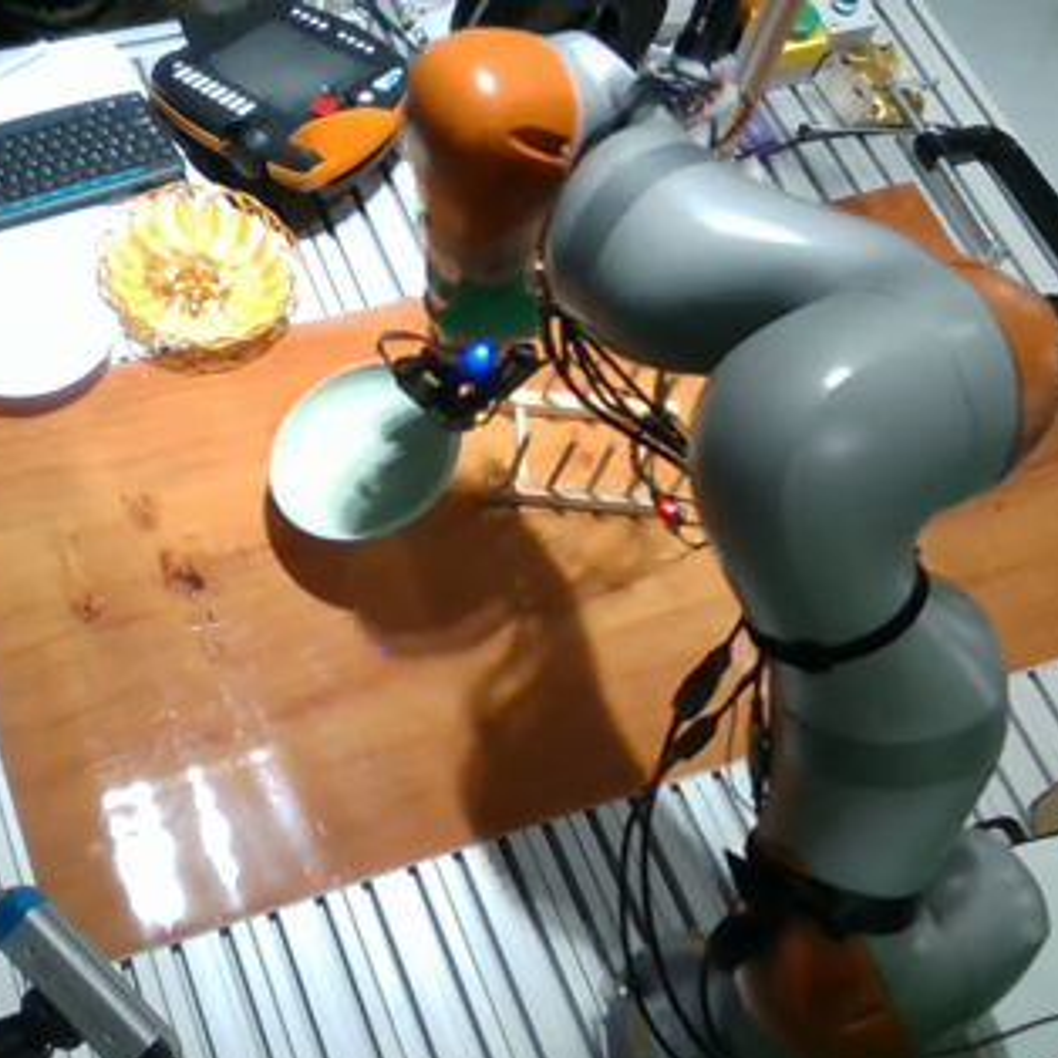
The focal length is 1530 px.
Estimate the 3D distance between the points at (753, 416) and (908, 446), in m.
0.078
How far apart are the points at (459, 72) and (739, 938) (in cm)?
60.4
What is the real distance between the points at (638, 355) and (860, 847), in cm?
32.8
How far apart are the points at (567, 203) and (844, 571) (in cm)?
30.6
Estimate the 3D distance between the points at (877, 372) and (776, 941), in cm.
37.0
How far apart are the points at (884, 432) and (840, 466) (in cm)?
2.7
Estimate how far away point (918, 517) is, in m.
0.807
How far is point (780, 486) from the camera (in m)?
0.788
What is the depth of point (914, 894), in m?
0.915
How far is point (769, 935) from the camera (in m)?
0.956
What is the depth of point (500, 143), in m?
1.042
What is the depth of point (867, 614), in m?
0.827
